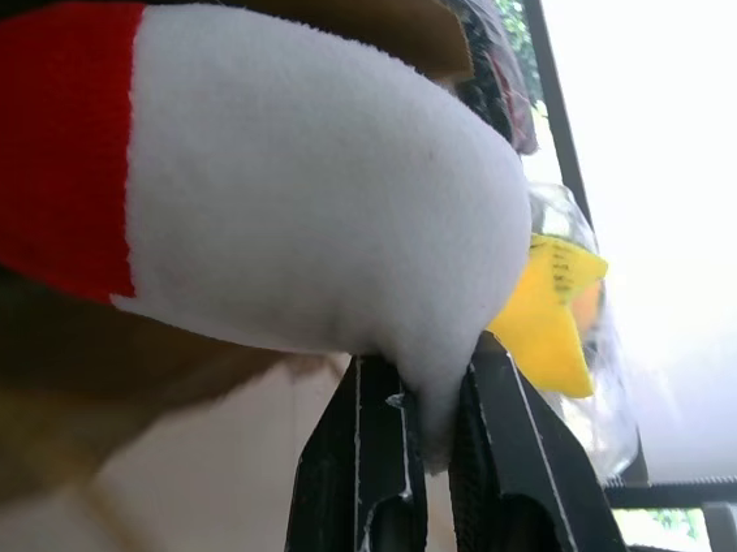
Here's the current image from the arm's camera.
[request] Distance of point (679, 477) from the lens? Roughly is fine.
[reply] 728 millimetres
[request] camera to point (231, 238) distance pls
Roughly is fine.
[reply] 70 millimetres
[request] Depth reading at point (278, 136)? Roughly is fine.
[reply] 69 millimetres
[request] Any idea how far point (469, 374) is from point (379, 145)? Roughly is fine.
[reply] 33 millimetres
[request] How far back from the lens is point (315, 134)? Roughly is fine.
[reply] 69 millimetres
[request] how far point (231, 238) from point (278, 136)
Roughly is fine.
[reply] 15 millimetres
[request] Are the camera and point (513, 447) less than 50 millimetres apart? Write 1 for yes and 0 for no.
[reply] 0
